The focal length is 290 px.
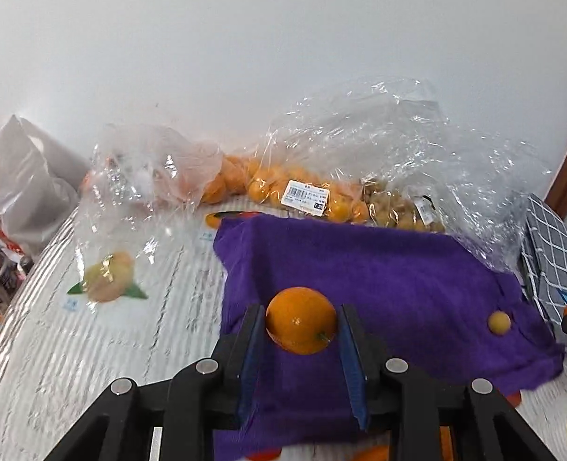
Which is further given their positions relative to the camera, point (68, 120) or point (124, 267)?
point (68, 120)

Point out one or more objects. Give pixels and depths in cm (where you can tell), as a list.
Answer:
- purple cloth (375, 279): 29.7 cm
- white bag (18, 184)
- small yellow fruit (499, 322): 23.5 cm
- orange mandarin (299, 319): 10.8 cm

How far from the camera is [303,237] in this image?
0.307 metres

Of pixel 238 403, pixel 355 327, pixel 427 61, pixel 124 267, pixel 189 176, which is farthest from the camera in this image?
pixel 427 61

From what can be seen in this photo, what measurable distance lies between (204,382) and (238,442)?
10.3 cm

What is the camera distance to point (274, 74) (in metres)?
0.375

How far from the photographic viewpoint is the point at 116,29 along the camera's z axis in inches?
11.93

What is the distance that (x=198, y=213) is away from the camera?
352mm

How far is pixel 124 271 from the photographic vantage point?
25.4 cm

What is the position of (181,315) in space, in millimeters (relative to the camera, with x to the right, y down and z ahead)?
(-89, 73, 233)

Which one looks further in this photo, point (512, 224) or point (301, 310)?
point (512, 224)

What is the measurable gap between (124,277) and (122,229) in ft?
0.172

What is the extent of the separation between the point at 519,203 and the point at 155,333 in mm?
455

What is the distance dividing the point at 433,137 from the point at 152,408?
0.430 metres

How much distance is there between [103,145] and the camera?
0.304 meters

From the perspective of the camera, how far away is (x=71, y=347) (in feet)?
0.590

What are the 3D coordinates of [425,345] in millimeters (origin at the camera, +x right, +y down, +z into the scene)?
(131, 107, 230)

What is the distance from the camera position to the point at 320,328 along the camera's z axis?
109mm
